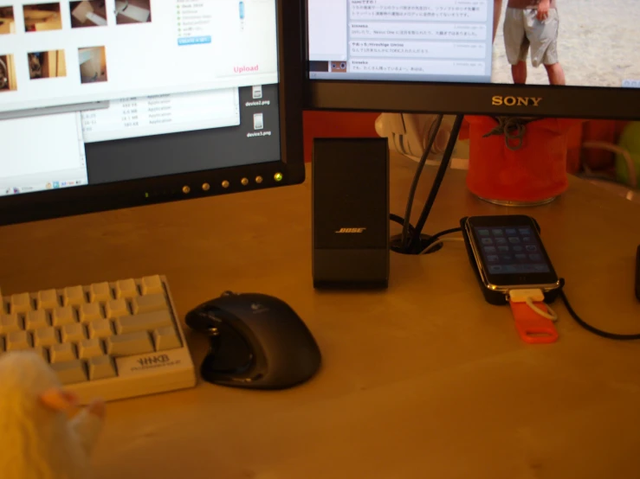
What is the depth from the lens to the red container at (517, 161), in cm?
84.5
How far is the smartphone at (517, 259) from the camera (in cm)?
66.4
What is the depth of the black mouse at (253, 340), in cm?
54.4
